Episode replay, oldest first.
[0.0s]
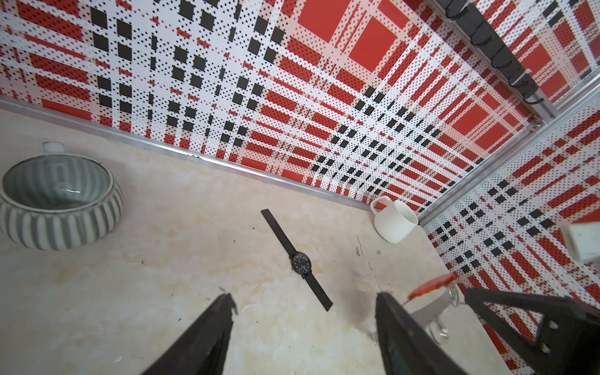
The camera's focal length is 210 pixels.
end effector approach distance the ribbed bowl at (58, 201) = 162 millimeters
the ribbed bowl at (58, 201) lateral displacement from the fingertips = 303 millimeters to the left
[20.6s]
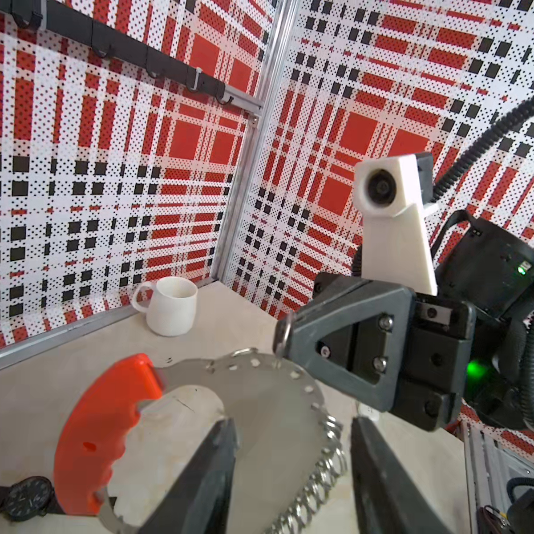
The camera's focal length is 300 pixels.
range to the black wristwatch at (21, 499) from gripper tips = 416 millimeters
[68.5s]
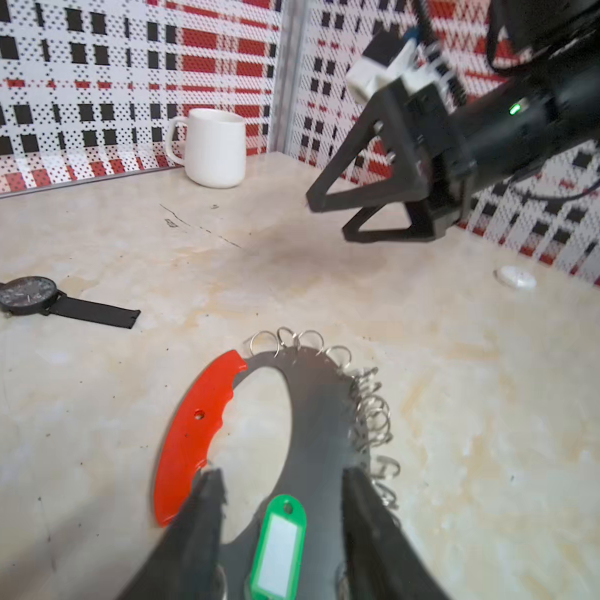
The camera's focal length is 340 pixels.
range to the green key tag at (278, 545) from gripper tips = 103 millimeters
